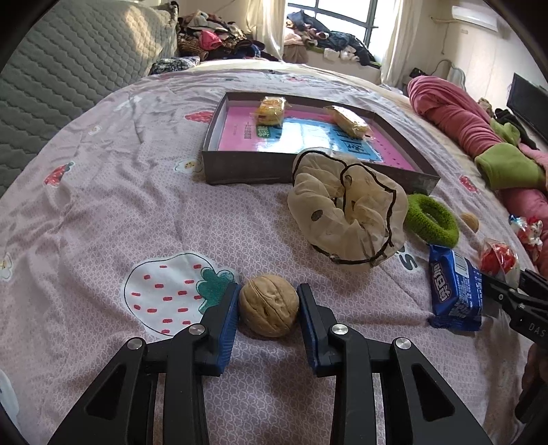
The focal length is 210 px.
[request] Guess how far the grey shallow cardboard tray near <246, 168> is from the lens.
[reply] The grey shallow cardboard tray near <246, 168> sits about 191mm away.
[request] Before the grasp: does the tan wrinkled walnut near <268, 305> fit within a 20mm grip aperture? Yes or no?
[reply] no
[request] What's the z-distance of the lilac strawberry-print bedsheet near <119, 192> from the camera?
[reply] Close to 163mm.
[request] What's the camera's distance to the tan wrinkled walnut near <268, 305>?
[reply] About 100mm from the camera.
